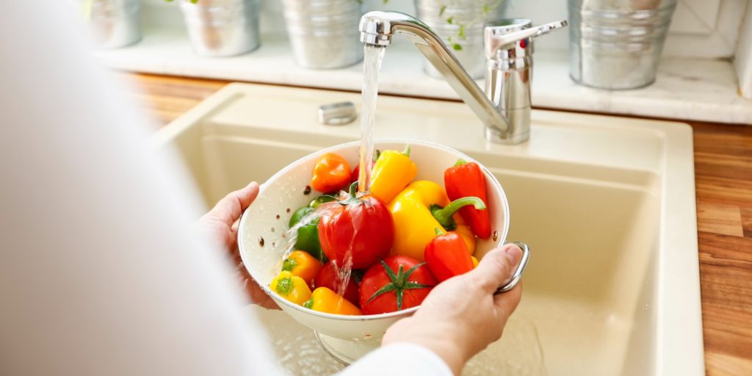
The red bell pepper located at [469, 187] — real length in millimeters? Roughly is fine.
78
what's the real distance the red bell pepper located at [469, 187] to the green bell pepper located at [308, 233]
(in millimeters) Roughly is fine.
161
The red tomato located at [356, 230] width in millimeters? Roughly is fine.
69
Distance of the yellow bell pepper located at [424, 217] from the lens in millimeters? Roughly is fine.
908
